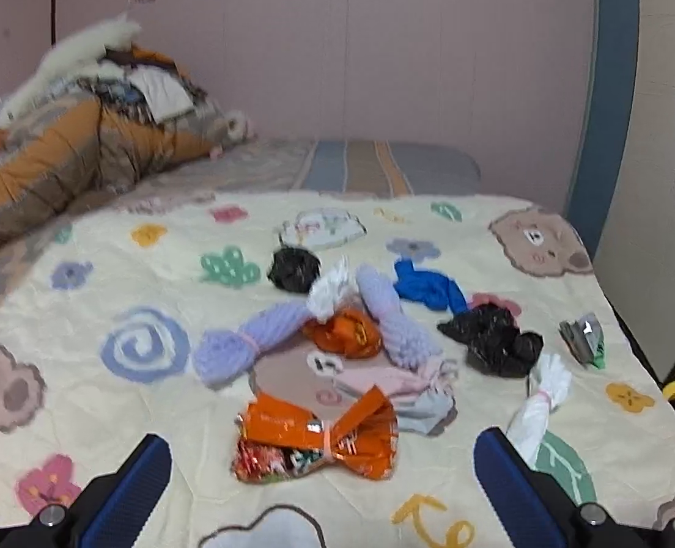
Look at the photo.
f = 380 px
How far is the point at 546,245 from where the picture was taken? No need to be exact. Say it as you would aloud. -> twenty-three inches
What distance separates the point at 167,343 from the camera? No need to be exact. Say it as you would aloud. -> fifteen inches
delta depth the point at 431,143 vs the point at 73,453? No need to be exact. Say it as you would aloud. -> fifty-nine inches
Which is nearer to the camera, would you say: the point at 241,383 or the point at 416,182? -> the point at 241,383
Estimate, in the real 3D scene, the distance from the point at 167,343 to the point at 546,245. No need to be exact. Say it as you would aloud. -> twenty-four inches
is the camera less than 5 inches away from the point at 63,427
Answer yes or no. -> no
